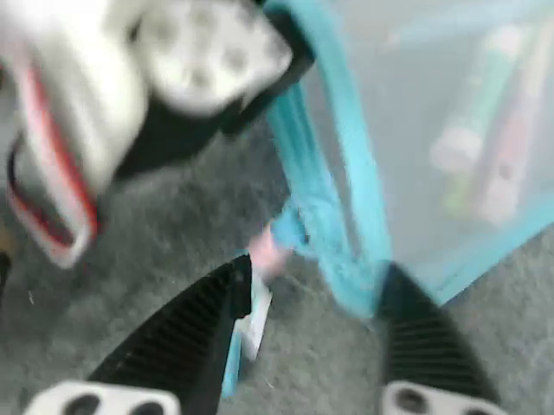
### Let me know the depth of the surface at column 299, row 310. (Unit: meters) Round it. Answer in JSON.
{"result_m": 0.23}

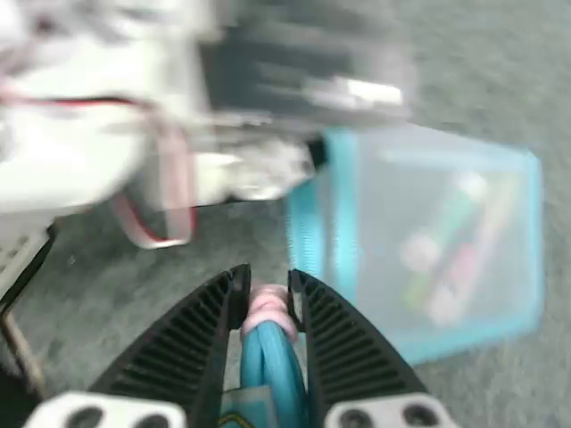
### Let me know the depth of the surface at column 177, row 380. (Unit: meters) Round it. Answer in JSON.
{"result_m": 0.08}

